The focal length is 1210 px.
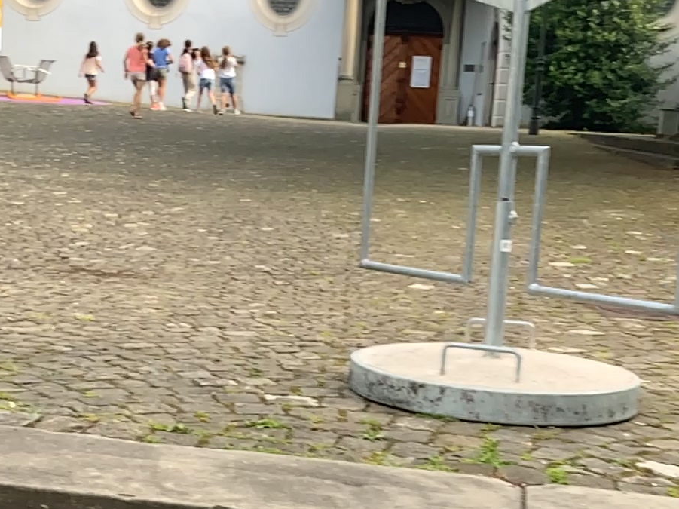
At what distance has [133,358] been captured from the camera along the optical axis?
10.0 feet

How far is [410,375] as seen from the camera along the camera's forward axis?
257cm

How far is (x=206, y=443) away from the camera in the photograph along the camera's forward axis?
7.18 feet

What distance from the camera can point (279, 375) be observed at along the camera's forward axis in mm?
2948

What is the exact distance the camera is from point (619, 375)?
2.69 meters

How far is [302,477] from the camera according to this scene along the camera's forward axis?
1946mm

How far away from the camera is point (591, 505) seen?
1.81m

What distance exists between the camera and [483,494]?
1859 millimetres
